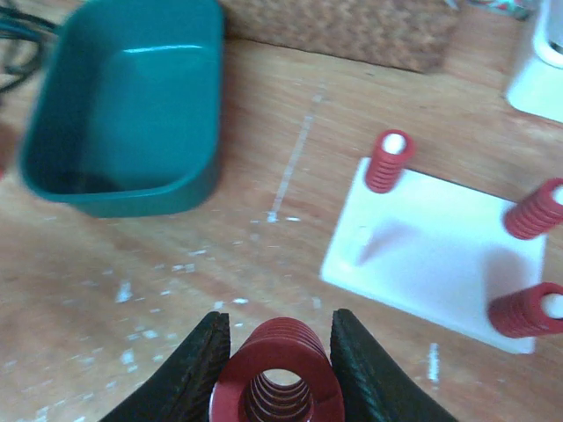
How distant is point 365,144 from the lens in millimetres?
340

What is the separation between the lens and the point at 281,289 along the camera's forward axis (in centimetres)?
28.3

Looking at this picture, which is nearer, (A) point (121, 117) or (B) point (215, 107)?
(B) point (215, 107)

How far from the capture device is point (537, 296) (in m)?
0.207

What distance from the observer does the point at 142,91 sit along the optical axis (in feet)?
1.250

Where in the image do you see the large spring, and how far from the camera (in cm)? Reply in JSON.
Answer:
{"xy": [279, 390], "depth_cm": 10.6}

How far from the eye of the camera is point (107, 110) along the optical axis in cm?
37.2

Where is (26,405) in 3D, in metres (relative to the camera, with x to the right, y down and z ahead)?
(-0.190, 0.148, 0.255)

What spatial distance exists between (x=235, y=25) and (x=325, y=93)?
134 millimetres

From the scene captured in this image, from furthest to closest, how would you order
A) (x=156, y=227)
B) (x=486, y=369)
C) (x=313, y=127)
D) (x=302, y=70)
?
(x=302, y=70) > (x=313, y=127) > (x=156, y=227) > (x=486, y=369)

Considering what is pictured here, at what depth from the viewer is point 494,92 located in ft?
1.178

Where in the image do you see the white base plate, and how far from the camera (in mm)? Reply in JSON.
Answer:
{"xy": [440, 255], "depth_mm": 274}

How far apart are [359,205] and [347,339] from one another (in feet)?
0.756

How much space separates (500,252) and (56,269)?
1.236 ft

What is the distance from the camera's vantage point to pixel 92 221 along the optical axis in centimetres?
31.8

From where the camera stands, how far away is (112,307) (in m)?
0.284

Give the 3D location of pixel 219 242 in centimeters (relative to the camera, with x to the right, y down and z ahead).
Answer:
(-5.2, 2.9, 30.4)

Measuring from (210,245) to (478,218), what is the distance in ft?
0.754

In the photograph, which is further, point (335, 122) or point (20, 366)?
point (335, 122)
